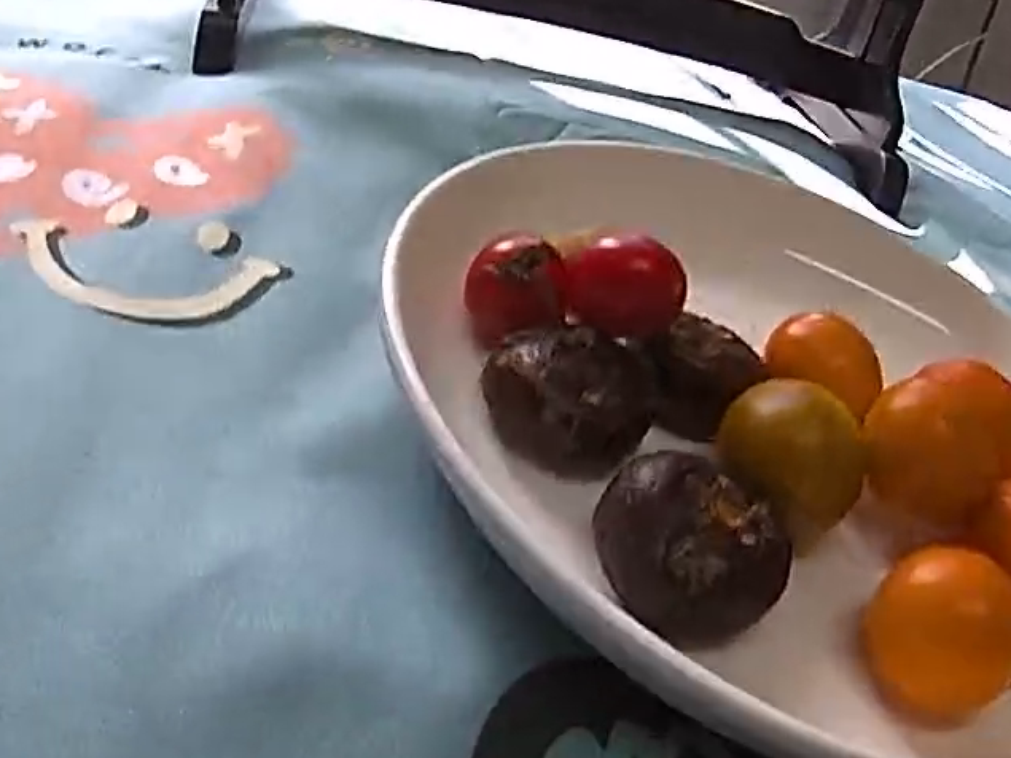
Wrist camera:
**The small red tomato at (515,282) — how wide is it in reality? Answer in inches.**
1.1 in

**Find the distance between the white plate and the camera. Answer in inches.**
12.9 in

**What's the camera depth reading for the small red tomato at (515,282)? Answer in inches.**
9.5 in

